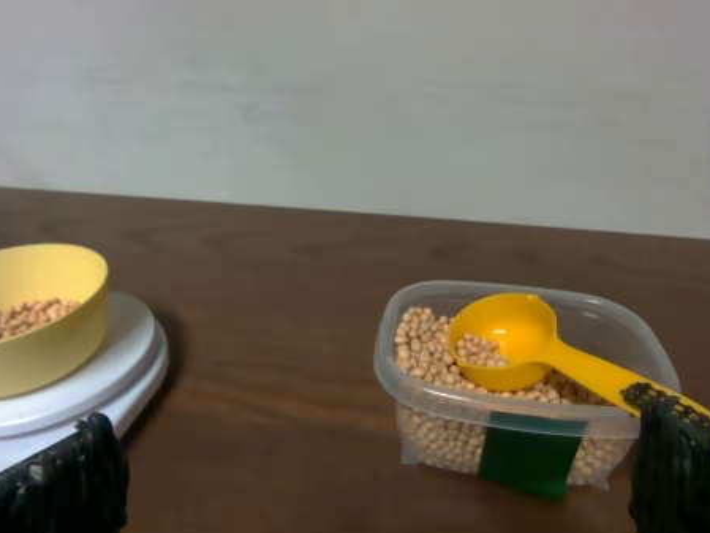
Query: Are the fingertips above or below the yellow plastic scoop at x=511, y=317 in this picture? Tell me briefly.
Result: In the picture, the fingertips are below the yellow plastic scoop at x=511, y=317.
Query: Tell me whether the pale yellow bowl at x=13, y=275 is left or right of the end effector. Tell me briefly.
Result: Left for the pale yellow bowl at x=13, y=275.
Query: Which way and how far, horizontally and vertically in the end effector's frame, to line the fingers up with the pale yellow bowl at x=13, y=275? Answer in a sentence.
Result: The in-plane displacement from the gripper axis to the pale yellow bowl at x=13, y=275 amounts to 24.1 centimeters left and 6.8 centimeters down.
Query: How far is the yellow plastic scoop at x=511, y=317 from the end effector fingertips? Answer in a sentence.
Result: Distance is 24.6 centimeters.
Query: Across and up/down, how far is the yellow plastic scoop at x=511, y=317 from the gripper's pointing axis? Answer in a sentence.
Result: Move the gripper 8.9 centimeters right and 8.3 centimeters down.
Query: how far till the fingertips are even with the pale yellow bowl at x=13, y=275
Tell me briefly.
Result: Something like 24.0 centimeters.
